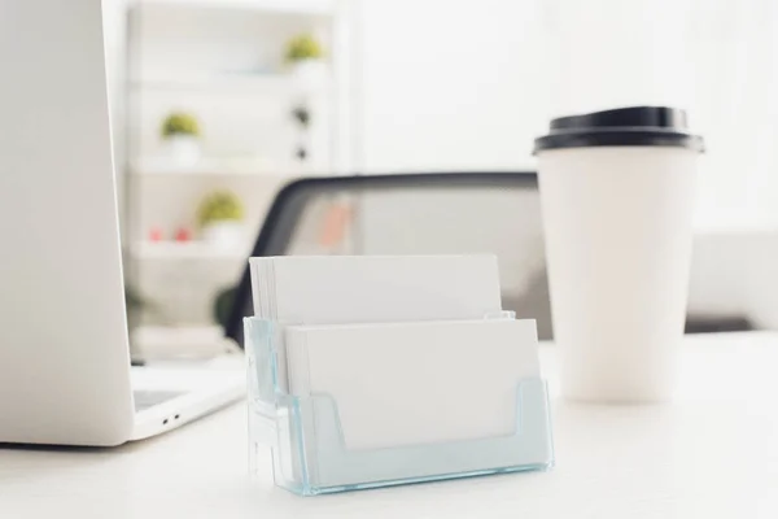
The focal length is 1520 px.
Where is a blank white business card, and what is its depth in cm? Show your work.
Location: (416, 376)
Edge pixels: (289, 376), (536, 376)
Span in pixels = 536 - 289 = 247 px
Real span ≈ 9.4 cm
Distance from the camera = focal length · real span / span in pixels = 1520 · 9.4 / 247 = 57.8 cm
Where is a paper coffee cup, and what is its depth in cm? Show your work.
Location: (617, 247)
Edge pixels: (617, 400), (620, 109)
Span in pixels = √((620 - 617)² + (400 - 109)²) = 291 px
Real span ≈ 14.6 cm
Distance from the camera = focal length · real span / span in pixels = 1520 · 14.6 / 291 = 76.3 cm
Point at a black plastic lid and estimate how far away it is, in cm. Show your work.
Location: (621, 130)
Edge pixels: (536, 139), (700, 136)
Span in pixels = √((700 - 536)² + (139 - 136)²) = 164 px
Real span ≈ 8.2 cm
Distance from the camera = focal length · real span / span in pixels = 1520 · 8.2 / 164 = 76.0 cm
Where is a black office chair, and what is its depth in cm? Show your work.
Location: (412, 229)
Edge pixels: (262, 226), (540, 231)
Span in pixels = √((540 - 262)² + (231 - 226)²) = 278 px
Real span ≈ 26.9 cm
Distance from the camera = focal length · real span / span in pixels = 1520 · 26.9 / 278 = 147.1 cm
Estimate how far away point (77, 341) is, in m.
0.598
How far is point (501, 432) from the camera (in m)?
0.589
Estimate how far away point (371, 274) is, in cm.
59.9
